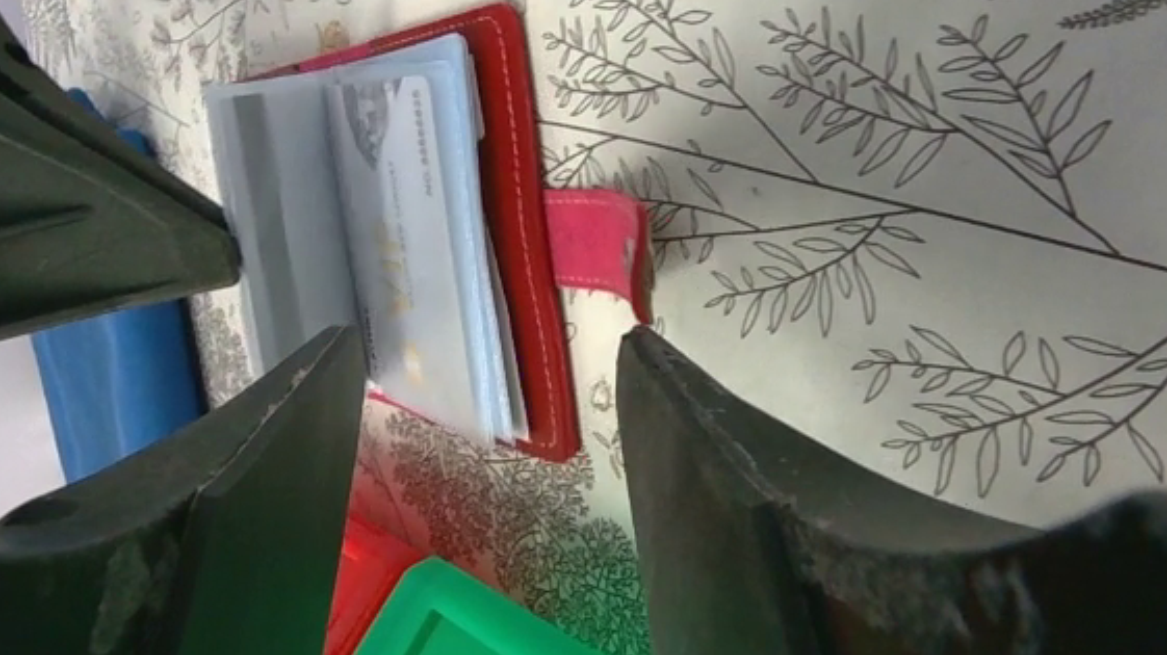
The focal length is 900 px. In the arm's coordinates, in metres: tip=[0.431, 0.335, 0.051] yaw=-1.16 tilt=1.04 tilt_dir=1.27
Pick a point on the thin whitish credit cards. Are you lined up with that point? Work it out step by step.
Thin whitish credit cards: at (417, 213)
Where the gripper would land if lowered vertically: (667, 287)
Gap right in the image ~ -0.073 m
Gap up in the image ~ 0.002 m
Image right, in the arm's axes = (cos(yaw), sin(yaw)) = (cos(-1.16), sin(-1.16)) = (0.399, -0.917)
Image up, in the arm's axes = (-sin(yaw), cos(yaw)) = (0.917, 0.399)
Move = gap right * image right + gap up * image up = -0.073 * (0.399, -0.917) + 0.002 * (0.917, 0.399) = (-0.027, 0.068) m
Target = tip + move = (0.431, 0.335) + (-0.027, 0.068) = (0.404, 0.403) m
Distance to move = sqrt((-0.027)**2 + 0.068**2) = 0.073 m
Lined up (within 0.02 m)? 0.073 >= 0.02, so no
